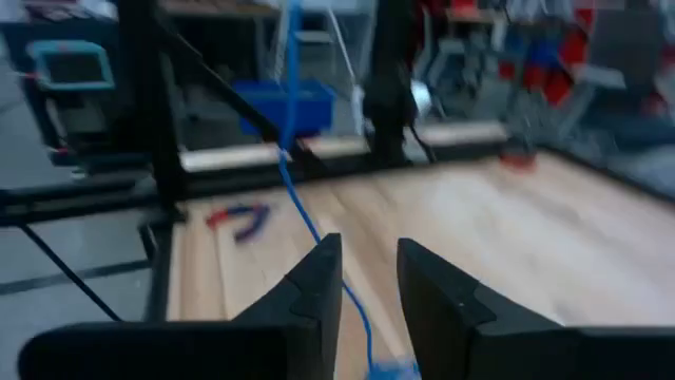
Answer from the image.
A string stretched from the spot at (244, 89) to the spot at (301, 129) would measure 43 centimetres.
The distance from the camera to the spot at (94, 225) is 165 centimetres.
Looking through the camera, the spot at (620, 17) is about 187 centimetres away.
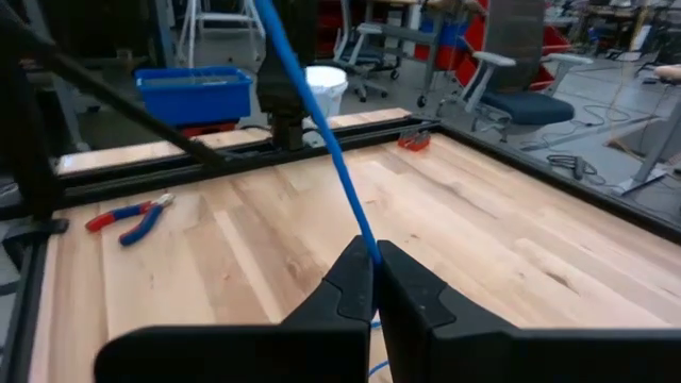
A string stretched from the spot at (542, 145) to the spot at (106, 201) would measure 307 centimetres.
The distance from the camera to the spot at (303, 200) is 51 centimetres.
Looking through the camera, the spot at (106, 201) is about 48 centimetres away.
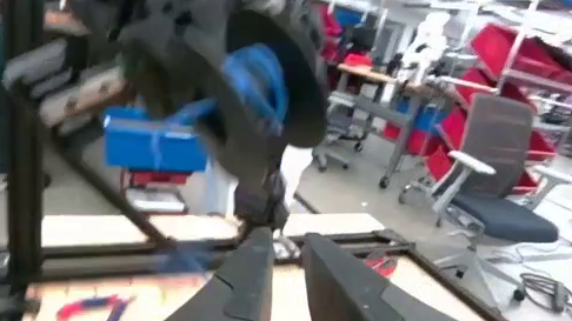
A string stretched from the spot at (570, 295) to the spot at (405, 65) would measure 207 centimetres.
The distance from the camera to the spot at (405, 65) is 344 centimetres.
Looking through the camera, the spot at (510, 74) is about 282 centimetres away.
